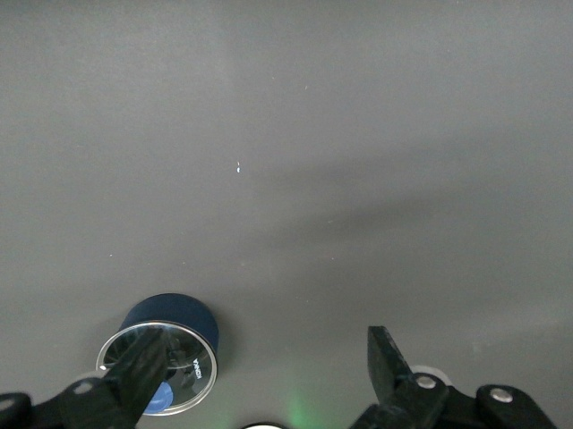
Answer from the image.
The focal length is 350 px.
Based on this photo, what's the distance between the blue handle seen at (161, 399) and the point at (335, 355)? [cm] 31.0 cm
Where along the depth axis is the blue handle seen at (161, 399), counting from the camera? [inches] 18.4 in
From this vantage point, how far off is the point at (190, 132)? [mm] 486 mm
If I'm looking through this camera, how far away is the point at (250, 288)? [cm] 57.6 cm
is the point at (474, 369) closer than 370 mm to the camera no
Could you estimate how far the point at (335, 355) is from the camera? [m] 0.638 m
